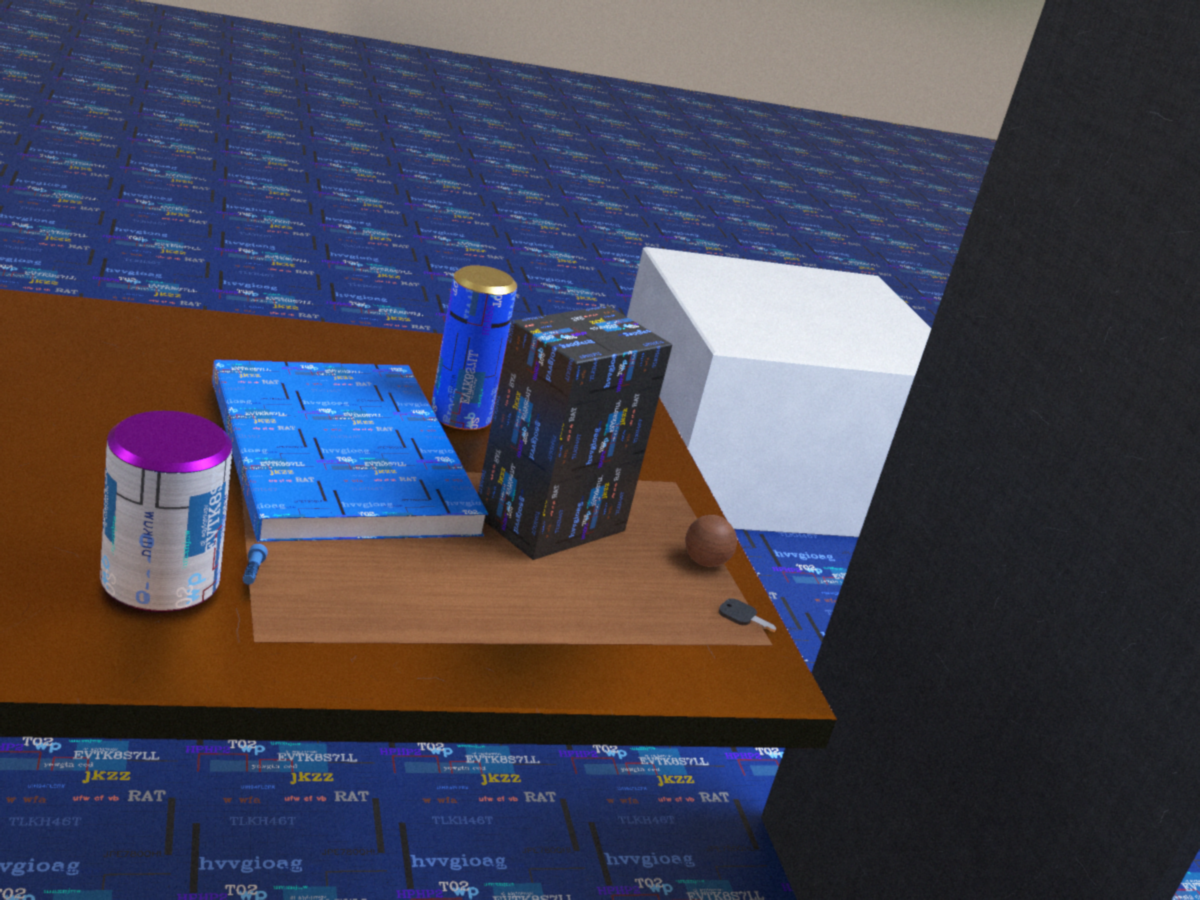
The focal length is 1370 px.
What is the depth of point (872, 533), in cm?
156.4
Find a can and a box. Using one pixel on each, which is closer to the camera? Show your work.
Can: pixel (164, 510), depth ≈ 82.9 cm
Box: pixel (570, 428), depth ≈ 96.7 cm
Depths: 82.9 < 96.7
Closer to the camera: can
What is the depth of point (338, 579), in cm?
94.0
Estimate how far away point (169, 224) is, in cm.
316.2
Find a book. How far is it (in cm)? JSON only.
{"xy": [342, 453], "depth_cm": 105.2}
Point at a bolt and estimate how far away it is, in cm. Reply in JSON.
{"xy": [254, 562], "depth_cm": 92.0}
